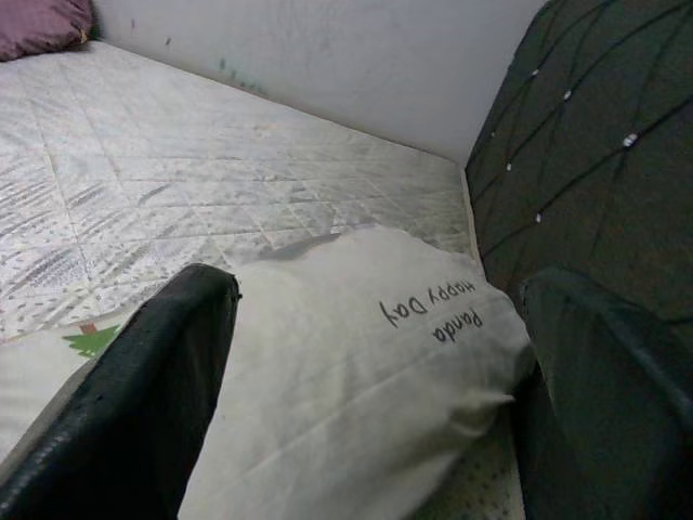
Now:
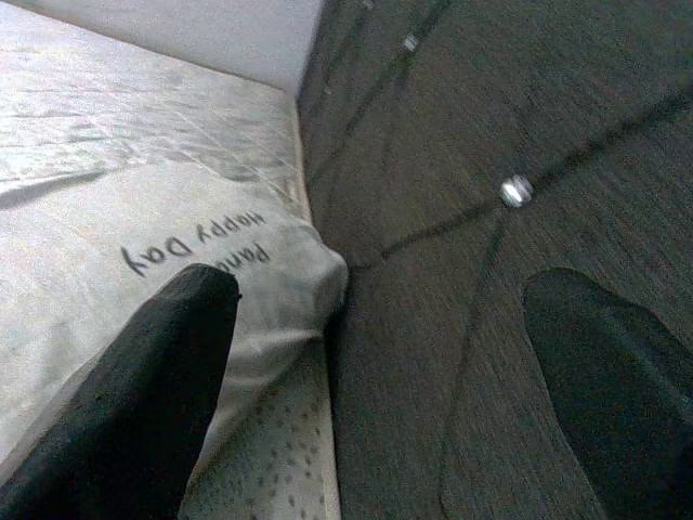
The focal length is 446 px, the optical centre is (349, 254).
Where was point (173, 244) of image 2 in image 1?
[413, 302]
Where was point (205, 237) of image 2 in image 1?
[434, 299]
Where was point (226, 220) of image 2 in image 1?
[448, 285]
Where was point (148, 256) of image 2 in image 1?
[398, 310]
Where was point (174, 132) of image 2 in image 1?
[366, 198]
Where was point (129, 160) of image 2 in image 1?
[333, 220]
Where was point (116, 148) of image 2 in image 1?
[323, 209]
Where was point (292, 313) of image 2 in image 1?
[499, 377]
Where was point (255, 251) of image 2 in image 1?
[471, 316]
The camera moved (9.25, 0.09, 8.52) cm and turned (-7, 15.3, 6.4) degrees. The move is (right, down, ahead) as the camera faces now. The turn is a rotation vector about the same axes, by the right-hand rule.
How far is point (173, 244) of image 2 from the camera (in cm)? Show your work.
Same point in image 1: (413, 302)
Lens distortion: small
Without the rotation = (413, 302) rotated by (7, -15.3, -6.4) degrees = (295, 246)
Shift in x = 295 - 173 = 122 px
Pixels from centre = 295 - 349 = -54 px
Depth = (focal length * move right - pixels from centre * move ahead) / shift = (446 * 9.25 - (-54) * 8.52) / 122 = (4125.5 - (-460.08)) / 122 = 4585.58 / 122 = 37.6 cm
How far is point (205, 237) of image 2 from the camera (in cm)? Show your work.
Same point in image 1: (434, 299)
Lens distortion: small
Without the rotation = (434, 299) rotated by (7, -15.3, -6.4) degrees = (315, 241)
Shift in x = 315 - 205 = 110 px
Pixels from centre = 315 - 349 = -34 px
Depth = (focal length * move right - pixels from centre * move ahead) / shift = (446 * 9.25 - (-34) * 8.52) / 110 = (4125.5 - (-289.68)) / 110 = 4415.18 / 110 = 40.1 cm
